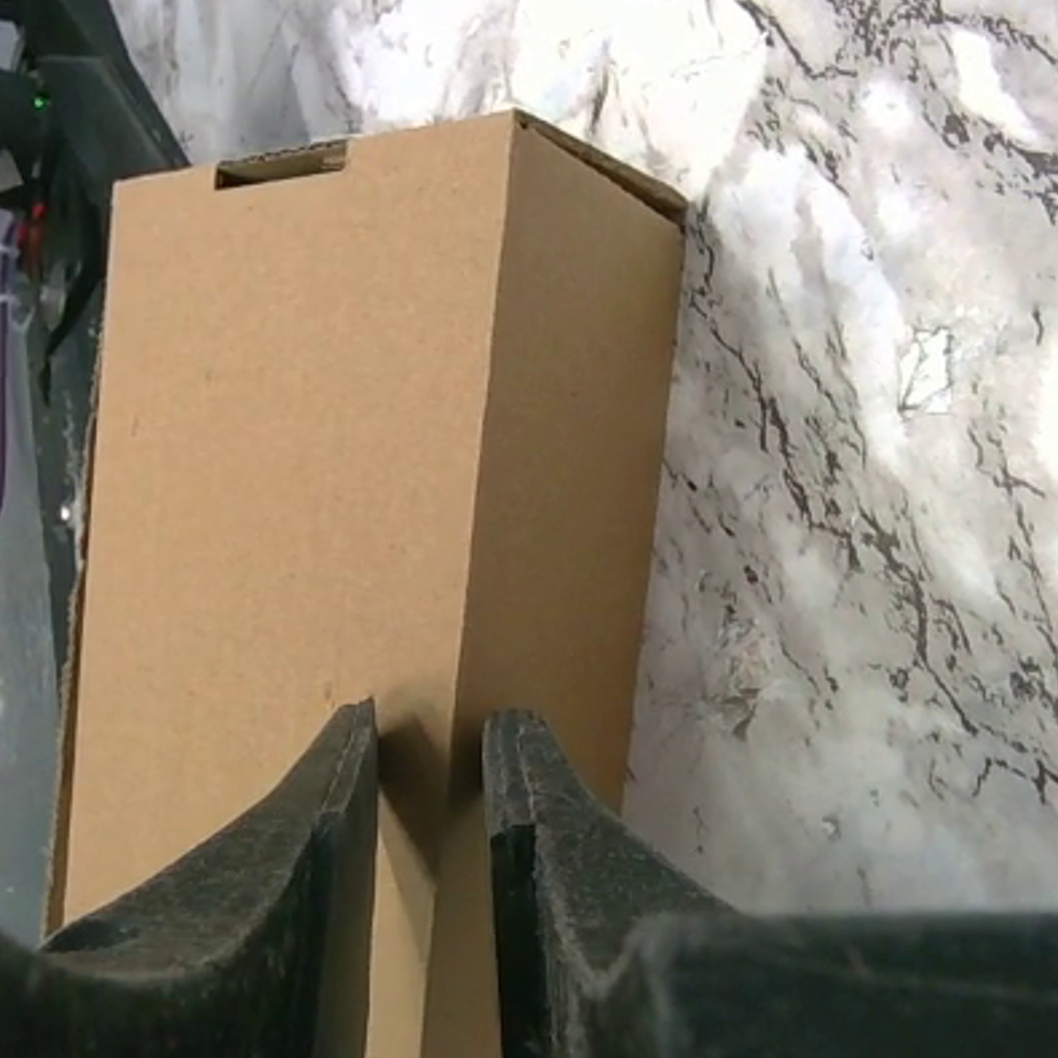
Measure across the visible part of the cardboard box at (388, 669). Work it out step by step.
True size ≈ 10.1 cm
Edge pixels: (82, 643), (632, 691)
Apparent size = √((632 - 82)² + (691 - 643)²) = 552 px
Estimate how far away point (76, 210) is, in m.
0.458
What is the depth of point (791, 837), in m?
0.156
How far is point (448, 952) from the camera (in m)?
0.148
